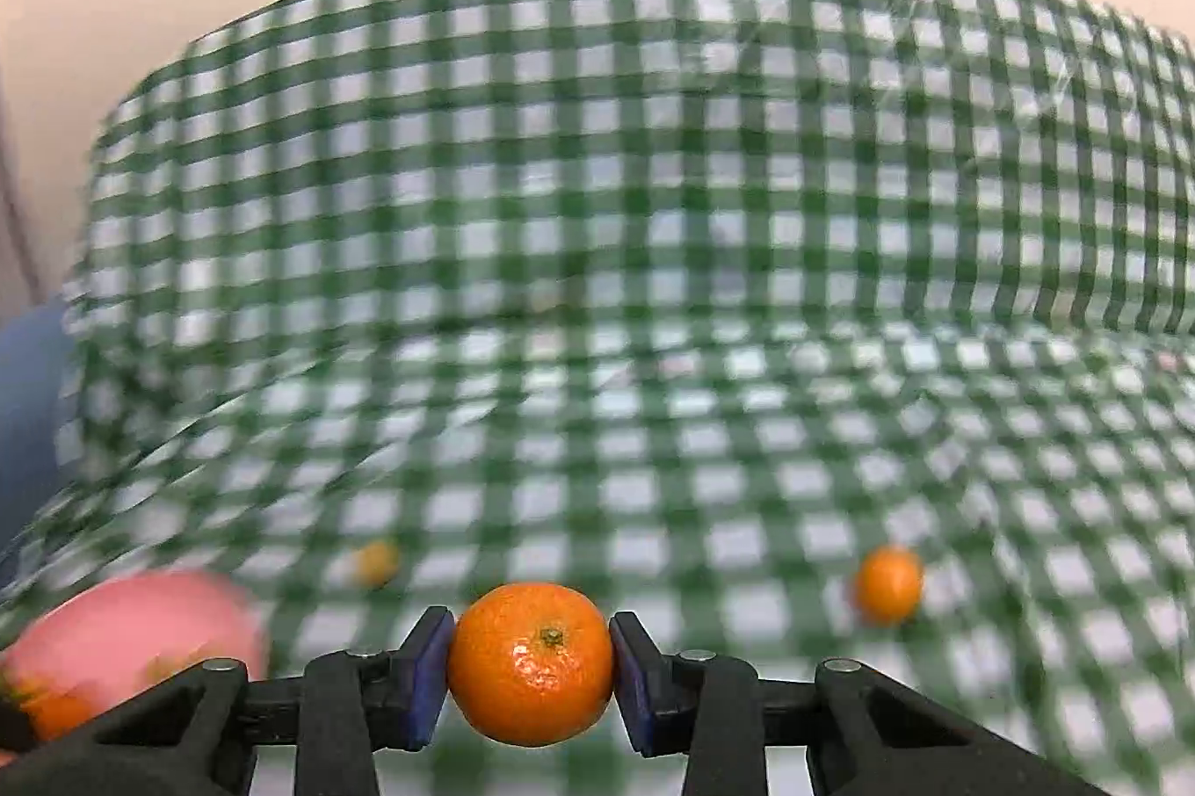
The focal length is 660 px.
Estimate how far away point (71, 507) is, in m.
0.471
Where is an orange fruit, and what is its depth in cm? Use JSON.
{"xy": [888, 584], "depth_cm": 31.3}
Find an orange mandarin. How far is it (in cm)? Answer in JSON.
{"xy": [530, 662], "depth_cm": 12.1}
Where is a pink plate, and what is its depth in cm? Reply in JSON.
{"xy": [137, 631], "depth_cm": 36.5}
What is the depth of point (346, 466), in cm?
52.1
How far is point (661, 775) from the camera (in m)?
0.271
